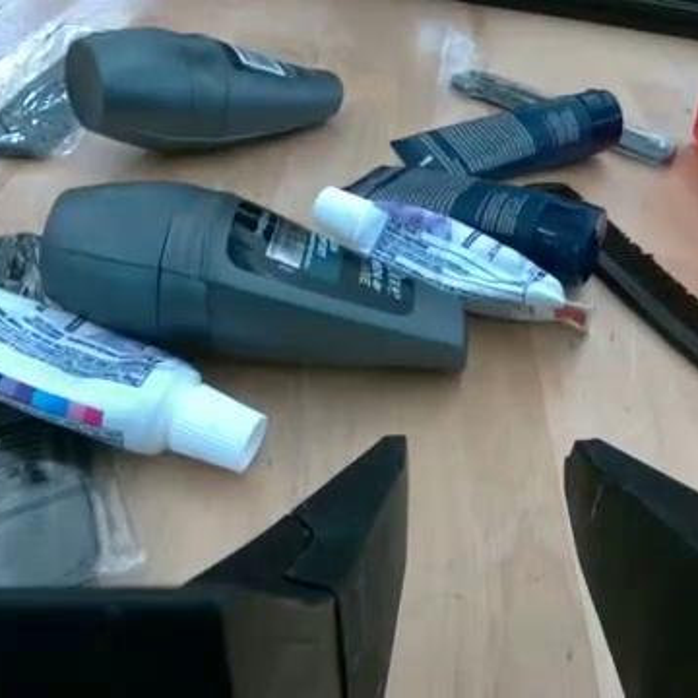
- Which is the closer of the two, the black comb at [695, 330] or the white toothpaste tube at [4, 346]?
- The white toothpaste tube.
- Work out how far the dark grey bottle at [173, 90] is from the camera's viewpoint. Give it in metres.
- About 0.230 m.
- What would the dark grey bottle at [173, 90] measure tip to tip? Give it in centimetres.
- About 10.3 cm.
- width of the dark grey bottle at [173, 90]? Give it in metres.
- About 0.044 m.
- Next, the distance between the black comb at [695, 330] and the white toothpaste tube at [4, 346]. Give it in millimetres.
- About 202 mm.
